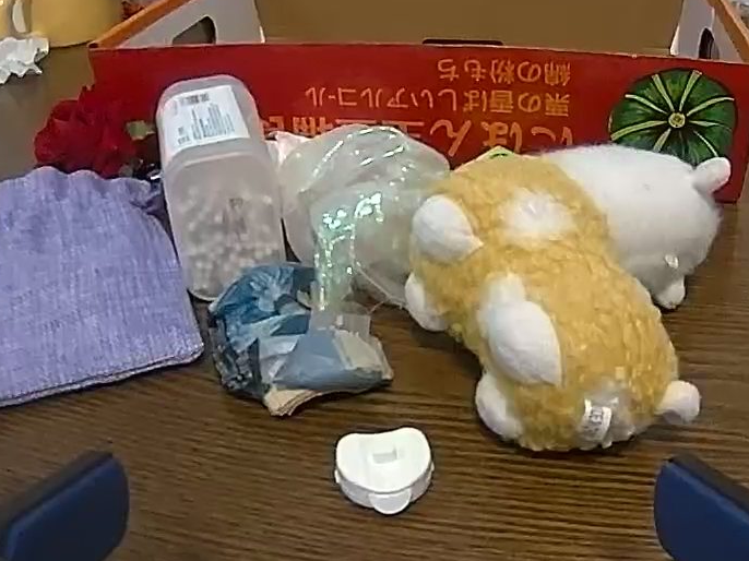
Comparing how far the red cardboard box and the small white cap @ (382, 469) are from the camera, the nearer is the small white cap.
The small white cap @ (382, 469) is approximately 2.7 cm in width.
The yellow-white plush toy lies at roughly 23.4 cm from the camera.
